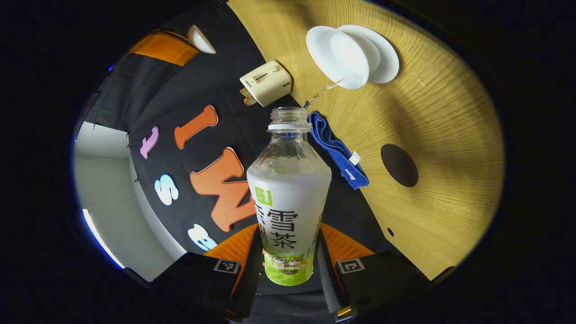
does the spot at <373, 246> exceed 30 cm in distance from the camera yes
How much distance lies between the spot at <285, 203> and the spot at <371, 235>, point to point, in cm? roughly 69.5 cm
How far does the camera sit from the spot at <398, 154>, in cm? roughly 18.7 cm
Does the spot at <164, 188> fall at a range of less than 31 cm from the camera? no
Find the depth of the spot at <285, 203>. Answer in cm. roughly 8.0 cm
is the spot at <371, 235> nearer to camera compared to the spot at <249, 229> no
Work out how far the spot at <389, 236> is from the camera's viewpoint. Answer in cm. roughly 45.0 cm
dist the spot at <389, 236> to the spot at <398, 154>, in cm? roughly 54.9 cm
